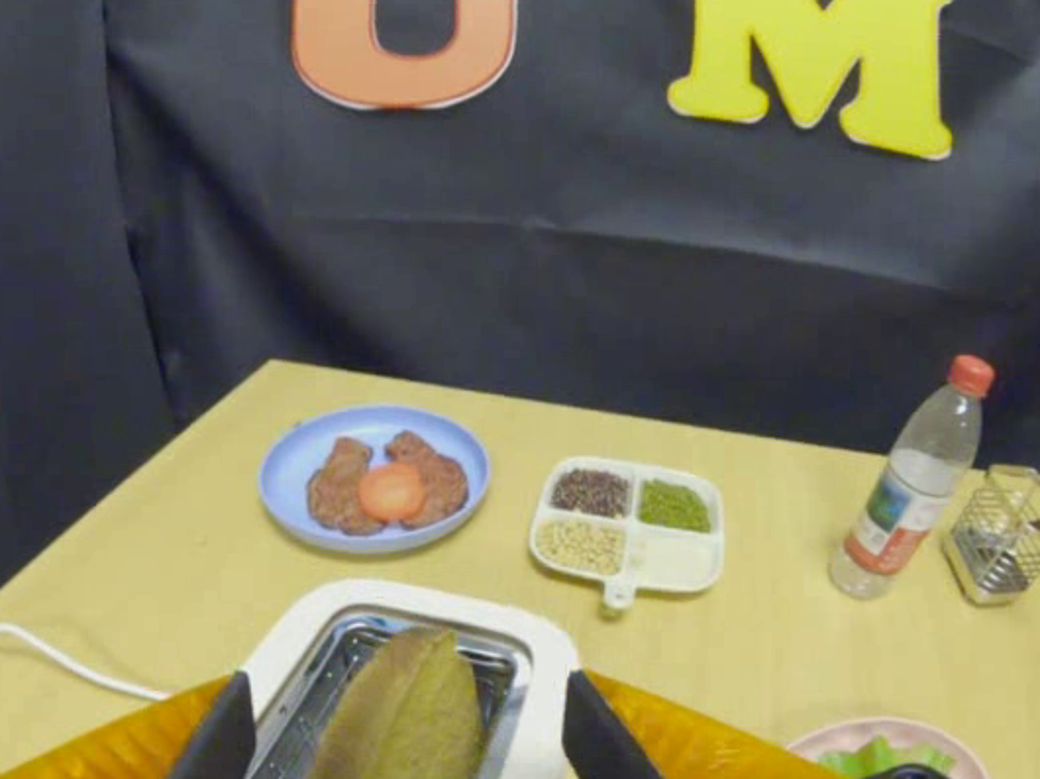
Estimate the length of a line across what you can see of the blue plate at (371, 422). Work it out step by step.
True size ≈ 20.1 cm
Edge pixels: (260, 480), (489, 480)
Apparent size = 489 - 260 = 229 px
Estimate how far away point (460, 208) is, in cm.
70.5
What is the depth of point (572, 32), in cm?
56.9
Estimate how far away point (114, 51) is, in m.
0.623
